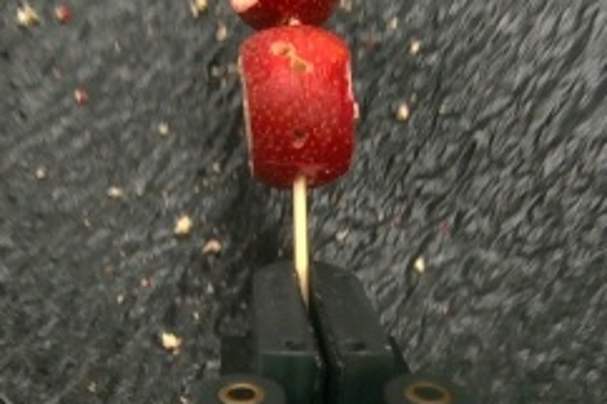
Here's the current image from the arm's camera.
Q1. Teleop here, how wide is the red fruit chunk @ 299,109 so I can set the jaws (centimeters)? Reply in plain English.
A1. In reality, the red fruit chunk @ 299,109 is 1.9 cm wide.

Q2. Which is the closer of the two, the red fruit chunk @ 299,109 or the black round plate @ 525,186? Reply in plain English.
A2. In this photo, of the red fruit chunk @ 299,109 and the black round plate @ 525,186, the one closer to the camera is the red fruit chunk.

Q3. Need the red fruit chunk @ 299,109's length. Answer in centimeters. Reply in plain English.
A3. Tip to tip, the red fruit chunk @ 299,109 measures about 2.7 cm.

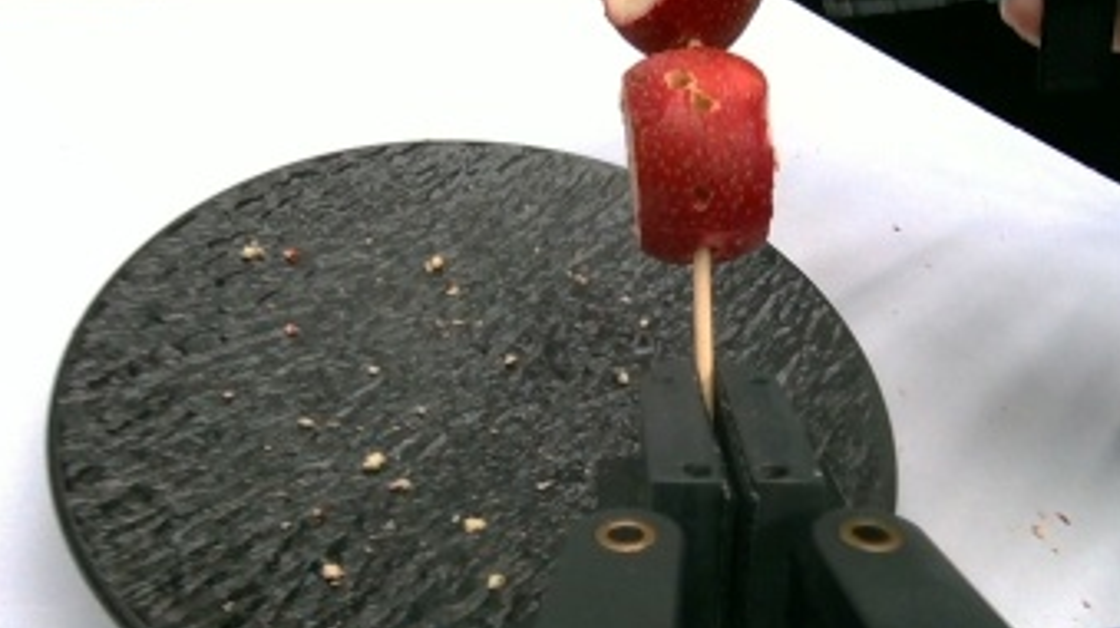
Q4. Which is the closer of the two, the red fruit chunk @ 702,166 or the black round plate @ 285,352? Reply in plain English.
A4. In this photo, of the red fruit chunk @ 702,166 and the black round plate @ 285,352, the one closer to the camera is the red fruit chunk.

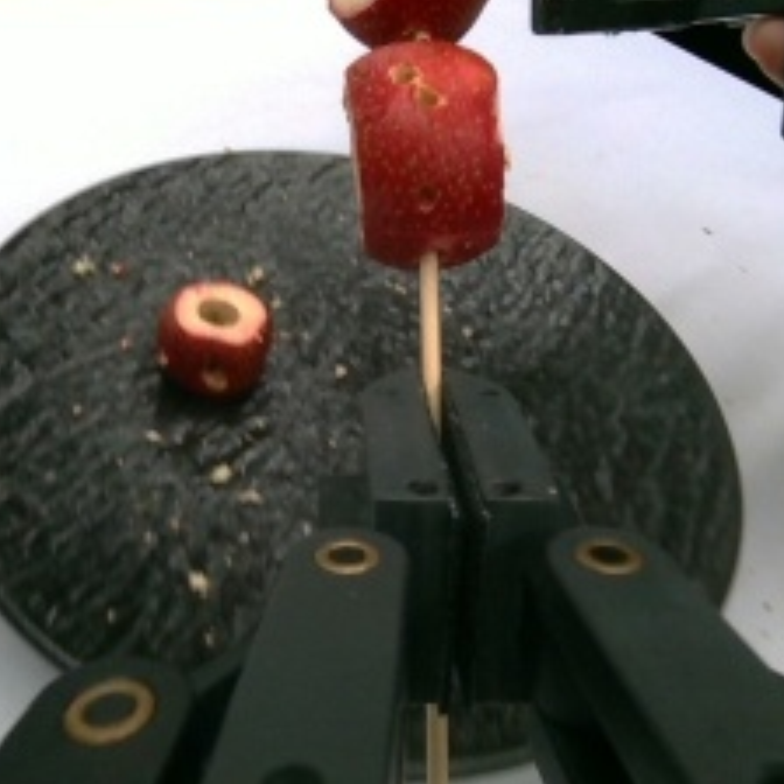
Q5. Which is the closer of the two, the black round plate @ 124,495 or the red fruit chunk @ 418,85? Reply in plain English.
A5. In this photo, of the black round plate @ 124,495 and the red fruit chunk @ 418,85, the one closer to the camera is the red fruit chunk.

